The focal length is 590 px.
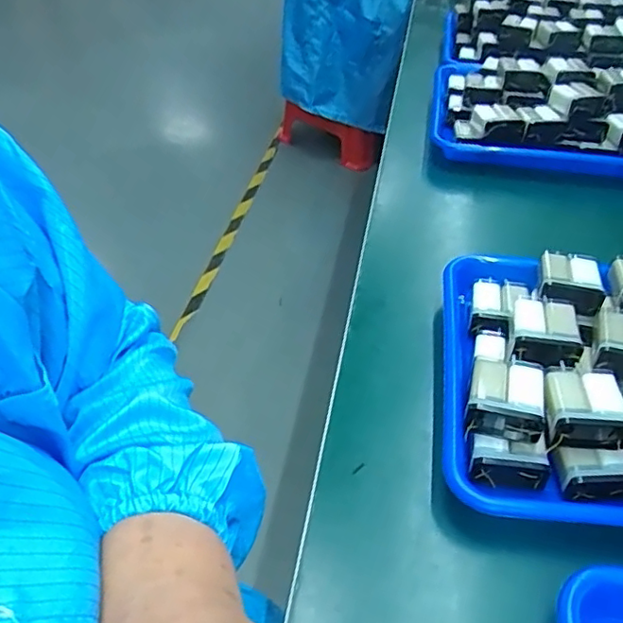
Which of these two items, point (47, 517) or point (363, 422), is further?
point (363, 422)

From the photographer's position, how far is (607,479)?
0.341 meters

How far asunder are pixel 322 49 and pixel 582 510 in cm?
205.7

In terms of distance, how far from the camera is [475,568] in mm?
331

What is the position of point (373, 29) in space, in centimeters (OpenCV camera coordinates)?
(21.6, -94.4, 205.8)

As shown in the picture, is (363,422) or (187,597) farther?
(363,422)

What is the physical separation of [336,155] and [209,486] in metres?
2.284

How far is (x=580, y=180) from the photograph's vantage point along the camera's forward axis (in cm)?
66.3

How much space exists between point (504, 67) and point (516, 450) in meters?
0.591

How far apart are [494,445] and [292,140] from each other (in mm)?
2369

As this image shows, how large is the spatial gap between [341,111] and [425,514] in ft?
6.817

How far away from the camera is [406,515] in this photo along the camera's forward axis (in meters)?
0.352

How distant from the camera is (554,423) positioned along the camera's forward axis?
352 millimetres

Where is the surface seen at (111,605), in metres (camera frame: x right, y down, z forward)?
(-0.071, 0.104, 0.209)

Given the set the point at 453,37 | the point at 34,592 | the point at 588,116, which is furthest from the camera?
the point at 453,37

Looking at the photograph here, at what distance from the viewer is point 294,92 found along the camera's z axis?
2.278m

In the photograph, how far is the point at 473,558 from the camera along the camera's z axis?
336 mm

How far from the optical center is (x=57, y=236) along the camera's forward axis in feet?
0.977

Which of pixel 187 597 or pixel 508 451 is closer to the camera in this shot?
pixel 187 597

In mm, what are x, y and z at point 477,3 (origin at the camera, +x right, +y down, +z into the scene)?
(264, -484, 950)

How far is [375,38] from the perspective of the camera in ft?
6.802

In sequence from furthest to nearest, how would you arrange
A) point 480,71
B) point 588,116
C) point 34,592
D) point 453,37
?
point 453,37 > point 480,71 > point 588,116 > point 34,592
